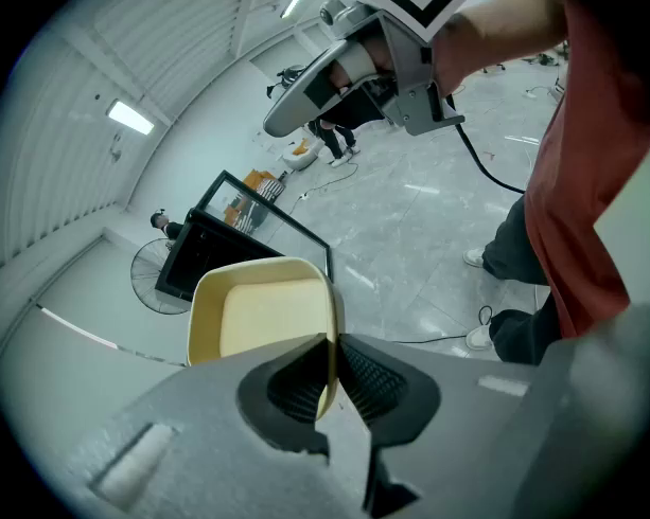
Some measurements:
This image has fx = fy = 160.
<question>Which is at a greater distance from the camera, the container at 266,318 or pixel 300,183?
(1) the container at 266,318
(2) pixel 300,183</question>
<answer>(2)</answer>
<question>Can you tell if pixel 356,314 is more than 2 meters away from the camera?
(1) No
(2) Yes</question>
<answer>(1)</answer>
